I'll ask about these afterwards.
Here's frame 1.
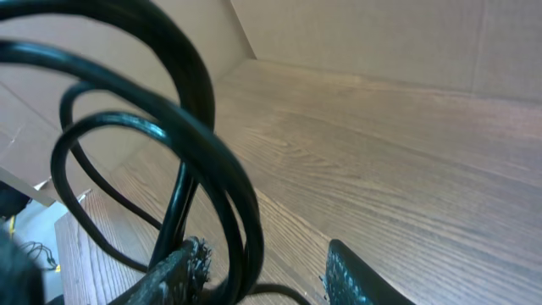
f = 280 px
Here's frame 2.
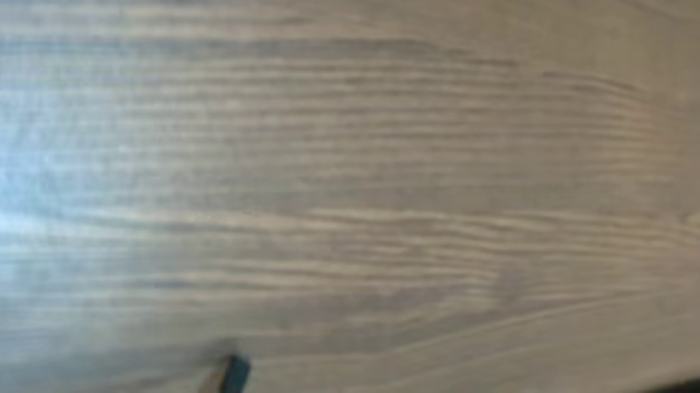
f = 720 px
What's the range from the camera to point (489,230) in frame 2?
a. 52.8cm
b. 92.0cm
a
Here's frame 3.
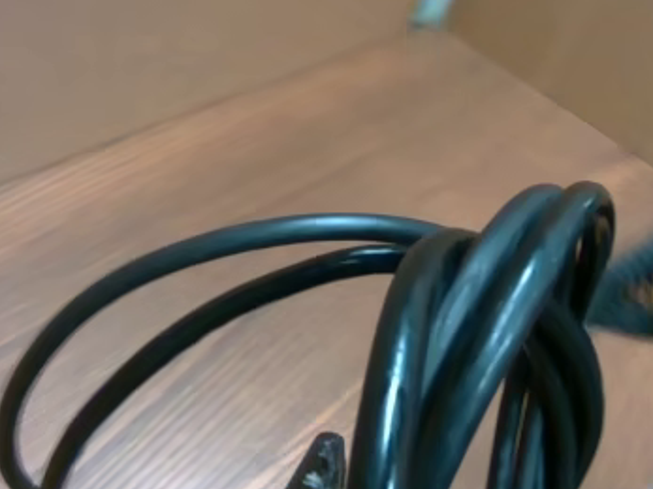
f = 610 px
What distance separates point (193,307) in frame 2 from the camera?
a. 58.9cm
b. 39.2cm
b
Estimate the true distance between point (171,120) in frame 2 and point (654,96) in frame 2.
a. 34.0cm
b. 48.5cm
b
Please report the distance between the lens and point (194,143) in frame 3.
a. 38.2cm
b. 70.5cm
b
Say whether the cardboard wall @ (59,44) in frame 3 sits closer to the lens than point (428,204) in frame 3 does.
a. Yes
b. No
a
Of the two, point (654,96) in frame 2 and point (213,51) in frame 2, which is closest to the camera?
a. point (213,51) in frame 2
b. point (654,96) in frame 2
a
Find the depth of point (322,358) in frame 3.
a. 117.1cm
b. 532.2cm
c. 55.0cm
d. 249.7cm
c
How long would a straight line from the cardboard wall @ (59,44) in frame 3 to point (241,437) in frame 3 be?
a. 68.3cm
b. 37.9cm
b
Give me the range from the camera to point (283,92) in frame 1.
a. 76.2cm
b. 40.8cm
a
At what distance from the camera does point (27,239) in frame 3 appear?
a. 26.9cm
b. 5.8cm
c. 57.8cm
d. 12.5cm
c
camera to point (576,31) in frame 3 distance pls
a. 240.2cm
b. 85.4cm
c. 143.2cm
b
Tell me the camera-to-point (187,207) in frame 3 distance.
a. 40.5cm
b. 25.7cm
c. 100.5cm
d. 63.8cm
d
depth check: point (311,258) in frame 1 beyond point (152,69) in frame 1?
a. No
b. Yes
a
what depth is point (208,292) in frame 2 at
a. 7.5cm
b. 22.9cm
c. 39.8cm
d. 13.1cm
c
